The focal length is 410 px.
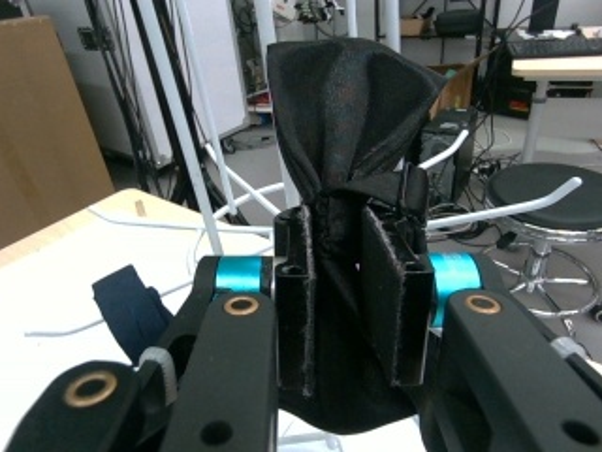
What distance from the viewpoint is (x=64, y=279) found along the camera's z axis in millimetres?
512

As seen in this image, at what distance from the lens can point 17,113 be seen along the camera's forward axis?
1.662m

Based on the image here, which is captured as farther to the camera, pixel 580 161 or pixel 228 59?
pixel 228 59

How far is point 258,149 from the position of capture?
2.589 m

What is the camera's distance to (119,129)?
224.2 cm

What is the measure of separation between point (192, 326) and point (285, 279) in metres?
0.019

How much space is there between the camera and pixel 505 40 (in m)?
1.350

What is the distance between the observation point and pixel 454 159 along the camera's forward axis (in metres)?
1.653

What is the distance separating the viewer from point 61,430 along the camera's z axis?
47mm

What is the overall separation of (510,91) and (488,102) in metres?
0.139

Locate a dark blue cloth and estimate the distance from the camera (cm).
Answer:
(125,298), 14.4 cm

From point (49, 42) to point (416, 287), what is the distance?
2087mm

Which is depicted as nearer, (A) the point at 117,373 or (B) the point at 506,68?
(A) the point at 117,373

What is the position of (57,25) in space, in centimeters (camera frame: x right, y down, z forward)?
(-125.7, -103.5, 206.9)

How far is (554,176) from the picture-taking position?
1037 mm

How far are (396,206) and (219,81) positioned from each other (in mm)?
2572

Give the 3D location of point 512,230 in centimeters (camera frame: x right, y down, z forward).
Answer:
(49.9, 1.1, 96.9)

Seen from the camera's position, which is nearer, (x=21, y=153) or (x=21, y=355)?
(x=21, y=355)
